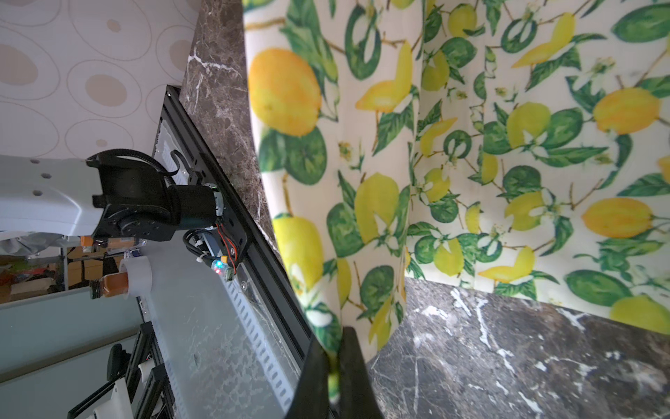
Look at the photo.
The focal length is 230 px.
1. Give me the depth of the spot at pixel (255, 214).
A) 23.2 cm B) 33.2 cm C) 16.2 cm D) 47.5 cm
B) 33.2 cm
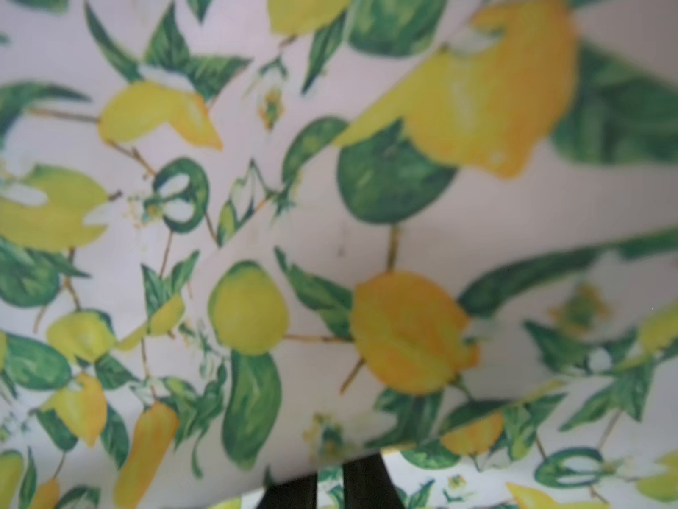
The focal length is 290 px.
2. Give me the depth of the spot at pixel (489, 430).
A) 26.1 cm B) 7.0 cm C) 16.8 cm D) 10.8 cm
D) 10.8 cm
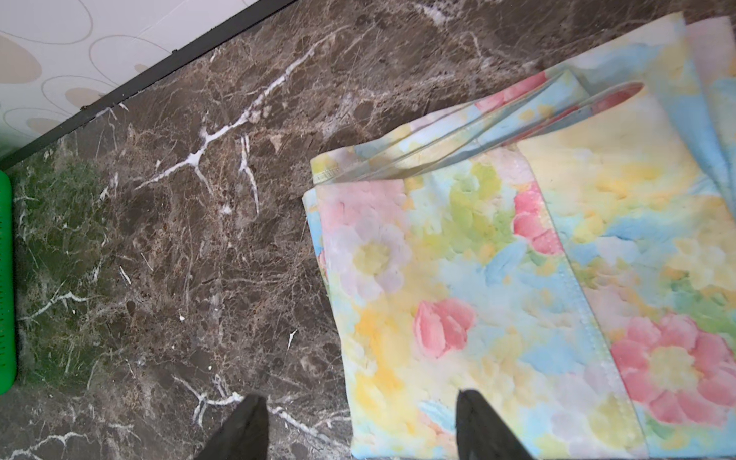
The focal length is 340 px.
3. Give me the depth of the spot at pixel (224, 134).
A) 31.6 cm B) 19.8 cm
A) 31.6 cm
